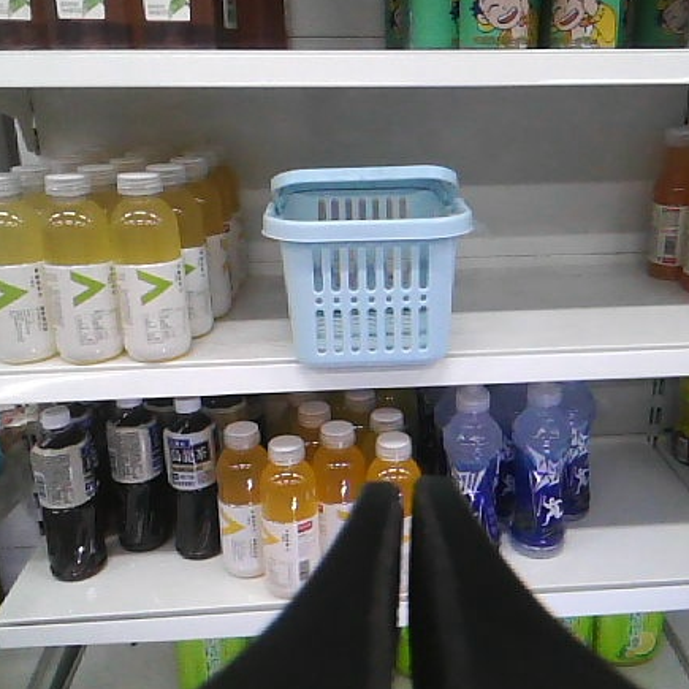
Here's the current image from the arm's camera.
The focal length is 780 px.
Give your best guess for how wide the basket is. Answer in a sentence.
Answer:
For the basket, the width is 0.158 m.
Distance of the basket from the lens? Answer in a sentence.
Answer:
The camera sees the basket at a depth of 0.701 m.
